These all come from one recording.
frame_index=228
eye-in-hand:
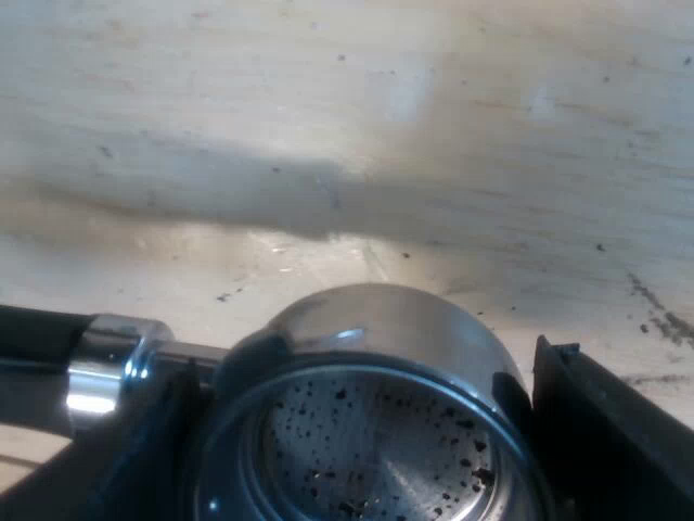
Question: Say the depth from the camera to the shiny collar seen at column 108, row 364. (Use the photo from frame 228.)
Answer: 12.7 centimetres

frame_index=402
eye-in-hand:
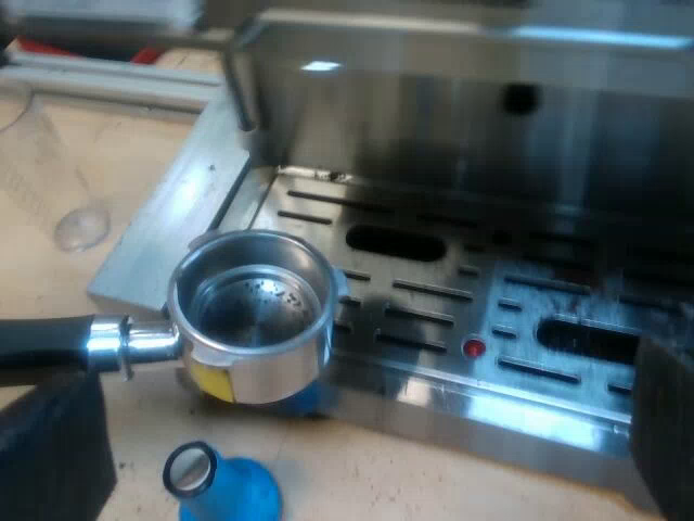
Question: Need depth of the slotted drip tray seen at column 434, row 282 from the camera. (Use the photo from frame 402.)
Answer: 34.4 centimetres

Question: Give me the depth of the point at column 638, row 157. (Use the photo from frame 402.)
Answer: 32.0 centimetres

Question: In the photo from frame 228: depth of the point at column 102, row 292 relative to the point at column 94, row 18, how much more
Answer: 3.0 centimetres

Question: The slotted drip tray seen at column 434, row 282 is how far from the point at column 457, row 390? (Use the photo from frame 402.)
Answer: 6.1 centimetres

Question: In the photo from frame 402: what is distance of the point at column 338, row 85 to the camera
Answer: 34.4 centimetres

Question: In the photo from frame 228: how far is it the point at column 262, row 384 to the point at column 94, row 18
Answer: 13.9 centimetres

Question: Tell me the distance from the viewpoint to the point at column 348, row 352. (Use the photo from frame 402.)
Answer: 32.9 centimetres

